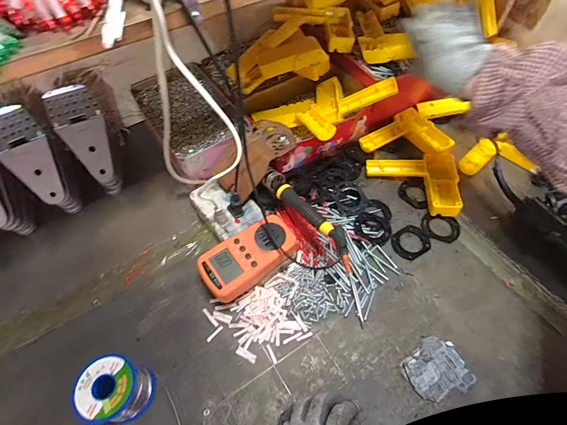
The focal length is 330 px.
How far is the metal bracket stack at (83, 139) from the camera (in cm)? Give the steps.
Edges: (52, 90), (120, 192)
Physical size ≈ 19.3 cm
Apparent size = √((120 − 52)² + (192 − 90)²) = 123 px
Depth = focal length × physical size ÷ apparent size = 330 × 19.3 ÷ 123 = 51.8 cm
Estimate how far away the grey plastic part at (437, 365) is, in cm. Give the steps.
Edges: (424, 337), (463, 392)
Physical size ≈ 8.4 cm
Apparent size = √((463 − 424)² + (392 − 337)²) = 67 px
Depth = focal length × physical size ÷ apparent size = 330 × 8.4 ÷ 67 = 41.4 cm
